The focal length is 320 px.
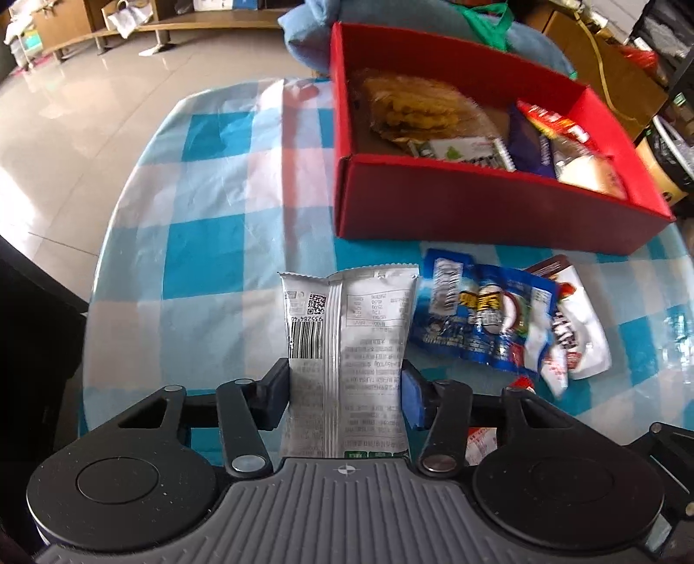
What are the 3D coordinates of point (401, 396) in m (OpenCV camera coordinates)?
(0.022, 0.042, 0.127)

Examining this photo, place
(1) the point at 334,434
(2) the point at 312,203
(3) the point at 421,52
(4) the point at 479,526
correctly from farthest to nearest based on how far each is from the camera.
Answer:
1. (3) the point at 421,52
2. (2) the point at 312,203
3. (1) the point at 334,434
4. (4) the point at 479,526

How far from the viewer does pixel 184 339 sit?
16.9cm

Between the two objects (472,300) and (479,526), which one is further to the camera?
(472,300)

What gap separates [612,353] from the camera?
0.18 m

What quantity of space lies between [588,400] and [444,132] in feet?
0.74

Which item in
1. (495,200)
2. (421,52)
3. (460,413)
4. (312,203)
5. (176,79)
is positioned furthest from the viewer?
(176,79)

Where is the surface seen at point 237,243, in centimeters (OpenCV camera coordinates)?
(-6.7, -3.1, 19.1)

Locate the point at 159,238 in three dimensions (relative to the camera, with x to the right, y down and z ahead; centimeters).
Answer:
(-12.4, -3.6, 18.8)

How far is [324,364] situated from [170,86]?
34.74 inches

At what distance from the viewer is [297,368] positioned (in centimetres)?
13.5

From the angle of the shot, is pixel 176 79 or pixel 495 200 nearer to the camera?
pixel 495 200

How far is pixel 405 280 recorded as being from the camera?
147mm

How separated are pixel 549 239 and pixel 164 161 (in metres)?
0.29

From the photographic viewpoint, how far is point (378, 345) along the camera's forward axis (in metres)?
0.14

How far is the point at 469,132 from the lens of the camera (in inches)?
8.38

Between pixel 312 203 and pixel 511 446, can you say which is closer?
pixel 511 446

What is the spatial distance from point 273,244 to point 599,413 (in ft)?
0.83

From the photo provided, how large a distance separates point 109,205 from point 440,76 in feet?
1.94

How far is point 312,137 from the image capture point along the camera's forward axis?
227 mm

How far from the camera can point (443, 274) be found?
183 millimetres

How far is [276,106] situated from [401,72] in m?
0.12

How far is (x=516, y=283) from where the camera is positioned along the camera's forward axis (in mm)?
178
